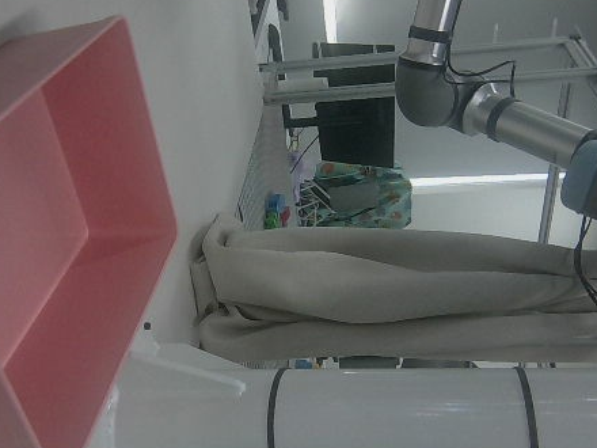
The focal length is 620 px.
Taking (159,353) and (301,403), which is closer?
(301,403)

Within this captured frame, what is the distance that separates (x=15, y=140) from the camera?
0.544 metres

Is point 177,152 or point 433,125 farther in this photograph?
point 433,125

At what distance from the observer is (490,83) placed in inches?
50.84

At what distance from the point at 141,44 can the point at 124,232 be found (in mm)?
324

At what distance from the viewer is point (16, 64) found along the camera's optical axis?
0.457m

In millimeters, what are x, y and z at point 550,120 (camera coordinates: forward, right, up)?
(1200, 471, 195)

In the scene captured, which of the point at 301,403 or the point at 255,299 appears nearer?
the point at 301,403

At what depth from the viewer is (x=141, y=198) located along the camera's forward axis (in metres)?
0.644

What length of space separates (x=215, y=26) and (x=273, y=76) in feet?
2.260

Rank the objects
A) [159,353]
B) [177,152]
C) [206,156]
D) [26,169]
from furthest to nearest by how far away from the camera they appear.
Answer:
[206,156] → [177,152] → [159,353] → [26,169]

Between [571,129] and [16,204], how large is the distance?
982 mm

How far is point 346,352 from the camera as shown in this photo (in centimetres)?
104.2

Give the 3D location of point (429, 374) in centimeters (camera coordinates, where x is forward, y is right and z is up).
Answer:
(68.5, 14.1, -16.3)

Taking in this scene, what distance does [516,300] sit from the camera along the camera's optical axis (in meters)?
1.045

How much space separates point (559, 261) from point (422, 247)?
229 mm

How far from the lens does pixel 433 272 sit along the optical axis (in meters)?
1.056

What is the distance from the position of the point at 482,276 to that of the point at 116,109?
2.271ft

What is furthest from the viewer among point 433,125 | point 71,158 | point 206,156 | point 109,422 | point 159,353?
point 433,125

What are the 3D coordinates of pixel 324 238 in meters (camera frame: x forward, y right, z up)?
(1.097, 0.046, -0.025)

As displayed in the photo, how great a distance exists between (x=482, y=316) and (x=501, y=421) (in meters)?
0.443

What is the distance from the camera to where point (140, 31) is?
33.75 inches

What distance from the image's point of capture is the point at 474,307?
103.8 cm
